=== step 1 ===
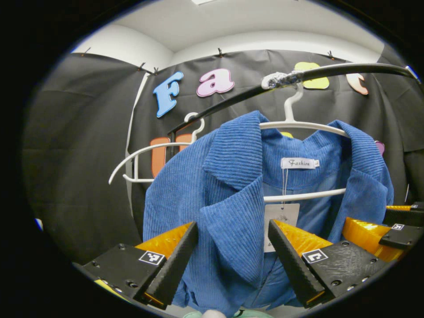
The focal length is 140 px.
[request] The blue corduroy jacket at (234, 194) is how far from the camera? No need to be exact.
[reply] 5in.
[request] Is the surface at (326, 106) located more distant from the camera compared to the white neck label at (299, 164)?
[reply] Yes.
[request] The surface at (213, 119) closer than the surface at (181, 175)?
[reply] No.
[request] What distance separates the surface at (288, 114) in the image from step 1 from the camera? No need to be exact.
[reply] 5in.
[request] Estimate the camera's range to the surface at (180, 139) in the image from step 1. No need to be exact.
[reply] 26in.
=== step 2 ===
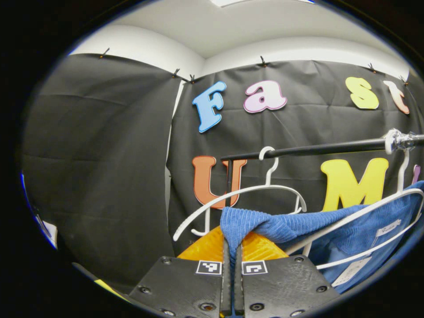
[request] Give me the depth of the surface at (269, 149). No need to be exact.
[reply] 10in.
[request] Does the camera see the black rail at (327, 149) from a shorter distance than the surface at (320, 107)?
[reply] Yes.
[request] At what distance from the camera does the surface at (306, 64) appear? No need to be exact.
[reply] 18in.
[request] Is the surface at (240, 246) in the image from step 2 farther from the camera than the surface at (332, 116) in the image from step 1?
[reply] No.
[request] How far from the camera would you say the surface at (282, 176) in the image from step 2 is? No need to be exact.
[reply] 18in.
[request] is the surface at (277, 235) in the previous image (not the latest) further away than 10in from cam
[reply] No.
